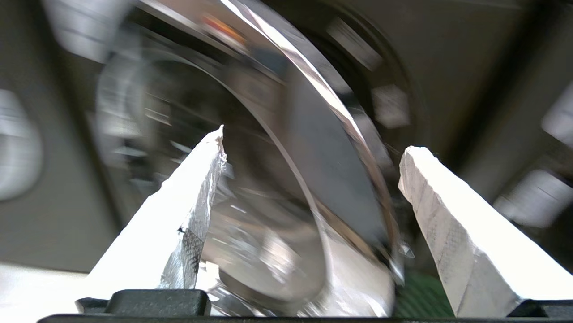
Looking at this photo, what's the depth of the spot at (87, 237)?
(a) 77.0cm
(b) 50.8cm
(c) 33.6cm
(d) 22.2cm
(a)

How far is it from the spot at (455, 105) over to the spot at (412, 78)?
(a) 12.6cm
(b) 8.3cm
(c) 19.1cm
(d) 29.0cm
(b)

Which lies at the greater depth: the spot at (510, 211) or the spot at (499, 94)?
(a) the spot at (510, 211)
(b) the spot at (499, 94)
(a)

which is deeper the spot at (474, 67) or the spot at (49, 224)
(a) the spot at (474, 67)
(b) the spot at (49, 224)
(b)

Checking: how far is the spot at (412, 78) from my camera right now?
(a) 9.2cm
(b) 42.2cm
(c) 19.7cm
(d) 4.3cm
(b)

What's the distance from my viewpoint to the spot at (455, 105)?
(a) 28.6cm
(b) 18.5cm
(c) 12.0cm
(d) 44.1cm
(d)

If you measured straight from the spot at (499, 94) to the spot at (87, 237) with a ruler, what would you get?
(a) 10.5cm
(b) 95.4cm
(c) 45.6cm
(d) 21.8cm
(b)

The spot at (49, 224) to the spot at (510, 211), how far?
(a) 222.1cm
(b) 102.7cm
(b)

